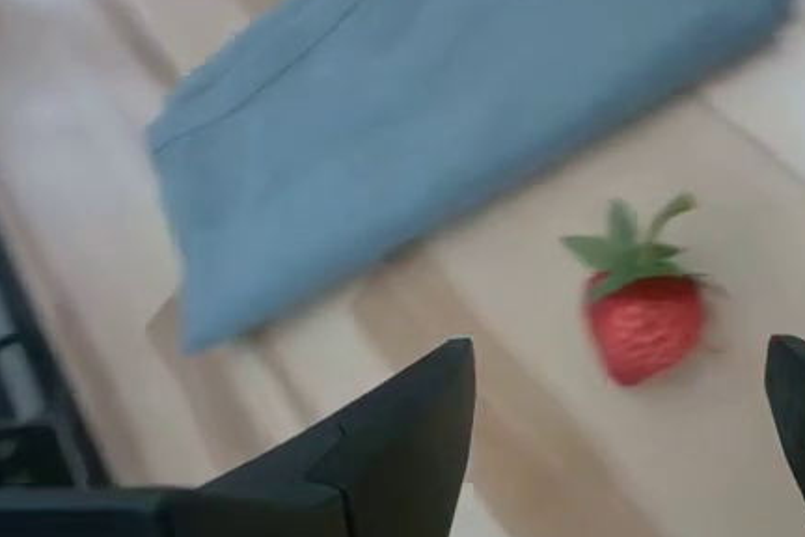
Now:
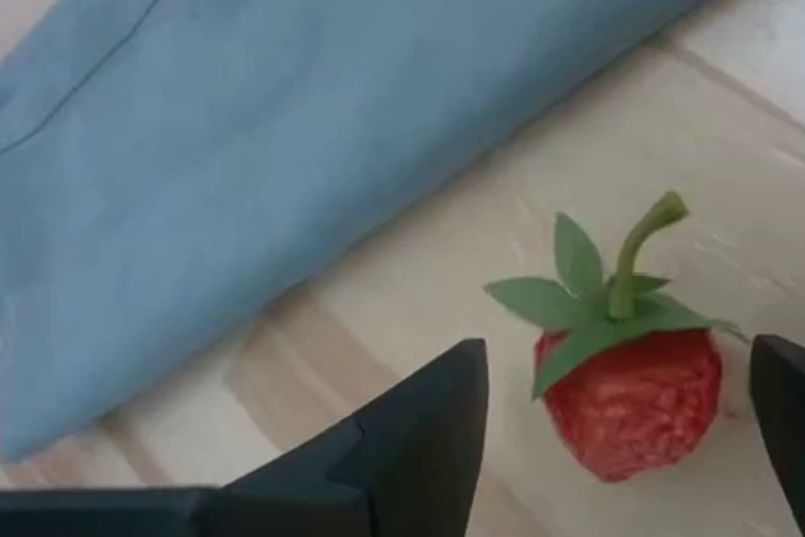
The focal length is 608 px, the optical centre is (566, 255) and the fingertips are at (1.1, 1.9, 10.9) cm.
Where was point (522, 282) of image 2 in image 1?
[585, 237]
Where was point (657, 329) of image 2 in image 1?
[666, 275]
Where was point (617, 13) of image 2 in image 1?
[662, 71]
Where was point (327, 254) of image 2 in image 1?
[435, 221]
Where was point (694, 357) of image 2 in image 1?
[685, 296]
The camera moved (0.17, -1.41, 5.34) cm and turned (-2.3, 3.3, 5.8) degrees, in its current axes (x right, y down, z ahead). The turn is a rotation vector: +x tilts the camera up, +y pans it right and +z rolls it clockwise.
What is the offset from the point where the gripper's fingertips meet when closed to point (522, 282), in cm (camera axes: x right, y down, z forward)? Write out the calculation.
Match in image 1: (585, 237)
Lens distortion: small
Corrected for the turn = (585, 237) rotated by (2.3, -3.3, -5.8) degrees = (547, 213)
Disparity in y = 213 - 282 = -69 px
Pixels from centre = 213 - 255 = -42 px
Depth = (focal length * move down - pixels from centre * move ahead) / disparity = (608 * (-1.41) - (-42) * 5.34) / (-69) = (-857.28 - (-224.28)) / (-69) = -633 / (-69) = 9.2 cm
Right of the camera = (x - centre x) * depth / focal length = (522 - 566) * 9.2 / 608 = -0.7 cm
Down from the camera = (y - centre y) * depth / focal length = (282 - 255) * 9.2 / 608 = 0.4 cm
Offset = (right, down, depth) - fingertips = (-0.7, 0.4, 9.2) - (1.1, 1.9, 10.9) = (-1.8, -1.5, -1.7) cm
Would closing now pinch that exact spot? no
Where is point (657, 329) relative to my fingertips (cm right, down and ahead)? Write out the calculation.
Match in image 1: (666, 275)
Lens distortion: small
Corrected for the turn = (666, 275) rotated by (2.3, -3.3, -5.8) degrees = (631, 242)
Disparity in y = 242 - 329 = -87 px
Pixels from centre = 242 - 255 = -13 px
Depth = (focal length * move down - pixels from centre * move ahead) / disparity = (608 * (-1.41) - (-13) * 5.34) / (-87) = (-857.28 - (-69.42)) / (-87) = -787.86 / (-87) = 9.1 cm
Right of the camera = (x - centre x) * depth / focal length = (657 - 566) * 9.1 / 608 = 1.4 cm
Down from the camera = (y - centre y) * depth / focal length = (329 - 255) * 9.1 / 608 = 1.1 cm
Offset = (right, down, depth) - fingertips = (1.4, 1.1, 9.1) - (1.1, 1.9, 10.9) = (0.3, -0.8, -1.8) cm
Would closing now pinch that exact spot? maybe
